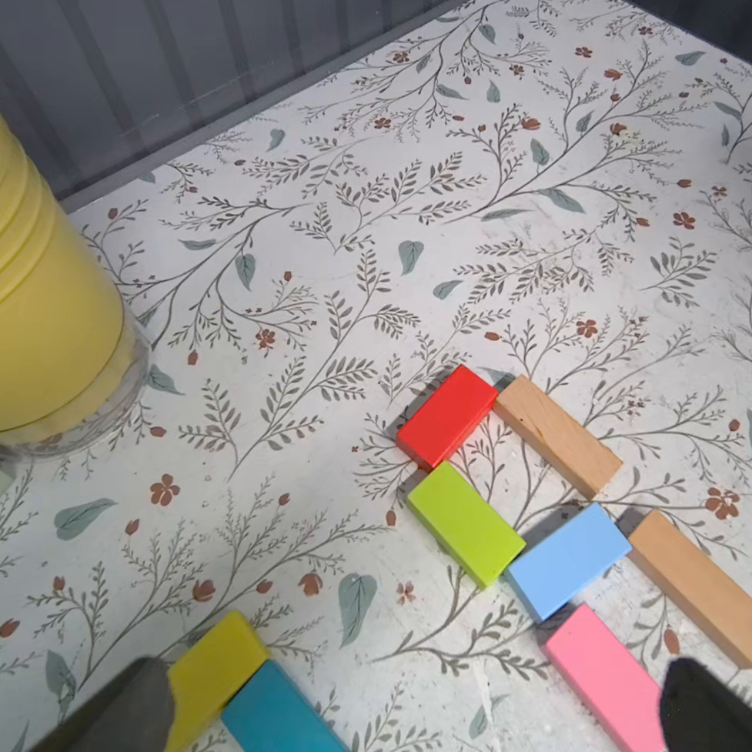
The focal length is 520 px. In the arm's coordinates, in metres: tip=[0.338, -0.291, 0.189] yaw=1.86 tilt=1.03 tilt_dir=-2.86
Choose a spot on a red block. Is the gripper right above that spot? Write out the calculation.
Red block: at (462, 401)
Where the gripper would land: (411, 712)
Gap right in the picture ≈ 0.031 m
Gap up in the picture ≈ 0.146 m
Picture right, in the arm's axes = (cos(yaw), sin(yaw)) = (cos(1.86), sin(1.86)) = (-0.285, 0.958)
Picture up, in the arm's axes = (-sin(yaw), cos(yaw)) = (-0.958, -0.285)
Move = gap right × picture right + gap up × picture up = 0.031 × (-0.285, 0.958) + 0.146 × (-0.958, -0.285) = (-0.149, -0.012) m
Goal = tip + move = (0.338, -0.291) + (-0.149, -0.012) = (0.189, -0.303) m
Length of the move = √((-0.149)² + (-0.012)²) = 0.149 m
Lined up (within 0.02 m)? 0.149 ≥ 0.02, so no
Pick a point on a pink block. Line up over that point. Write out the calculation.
Pink block: at (585, 651)
Where the gripper would land: (411, 712)
Gap right in the picture ≈ 0.082 m
Gap up in the picture ≈ 0.022 m
Picture right, in the arm's axes = (cos(yaw), sin(yaw)) = (cos(1.86), sin(1.86)) = (-0.285, 0.958)
Picture up, in the arm's axes = (-sin(yaw), cos(yaw)) = (-0.958, -0.285)
Move = gap right × picture right + gap up × picture up = 0.082 × (-0.285, 0.958) + 0.022 × (-0.958, -0.285) = (-0.044, 0.072) m
Goal = tip + move = (0.338, -0.291) + (-0.044, 0.072) = (0.294, -0.219) m
Length of the move = √((-0.044)² + 0.072²) = 0.084 m
Lined up before the move (within 0.02 m)? 0.084 ≥ 0.02, so no
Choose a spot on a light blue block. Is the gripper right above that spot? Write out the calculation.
Light blue block: at (554, 571)
Where the gripper would land: (411, 712)
Gap right in the picture ≈ 0.072 m
Gap up in the picture ≈ 0.056 m
Picture right, in the arm's axes = (cos(yaw), sin(yaw)) = (cos(1.86), sin(1.86)) = (-0.285, 0.958)
Picture up, in the arm's axes = (-sin(yaw), cos(yaw)) = (-0.958, -0.285)
Move = gap right × picture right + gap up × picture up = 0.072 × (-0.285, 0.958) + 0.056 × (-0.958, -0.285) = (-0.074, 0.053) m
Goal = tip + move = (0.338, -0.291) + (-0.074, 0.053) = (0.264, -0.238) m
Length of the move = √((-0.074)² + 0.053²) = 0.091 m
Lined up (within 0.02 m)? 0.091 ≥ 0.02, so no
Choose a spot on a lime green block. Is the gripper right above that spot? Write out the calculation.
Lime green block: at (482, 542)
Where the gripper would land: (411, 712)
Gap right in the picture ≈ 0.038 m
Gap up in the picture ≈ 0.070 m
Picture right, in the arm's axes = (cos(yaw), sin(yaw)) = (cos(1.86), sin(1.86)) = (-0.285, 0.958)
Picture up, in the arm's axes = (-sin(yaw), cos(yaw)) = (-0.958, -0.285)
Move = gap right × picture right + gap up × picture up = 0.038 × (-0.285, 0.958) + 0.070 × (-0.958, -0.285) = (-0.078, 0.016) m
Goal = tip + move = (0.338, -0.291) + (-0.078, 0.016) = (0.260, -0.275) m
Length of the move = √((-0.078)² + 0.016²) = 0.080 m
Lined up (within 0.02 m)? 0.080 ≥ 0.02, so no
